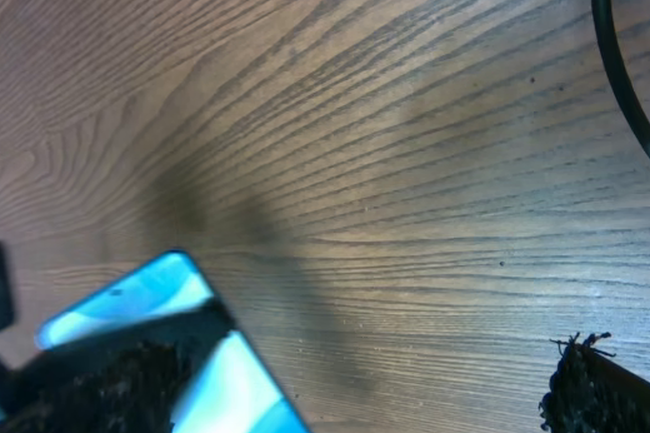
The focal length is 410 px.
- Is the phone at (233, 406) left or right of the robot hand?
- Left.
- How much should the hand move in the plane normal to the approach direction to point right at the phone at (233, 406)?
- Left: 2.8in, down: 4.2in.
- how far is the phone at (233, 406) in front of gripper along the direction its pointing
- 3.0in.
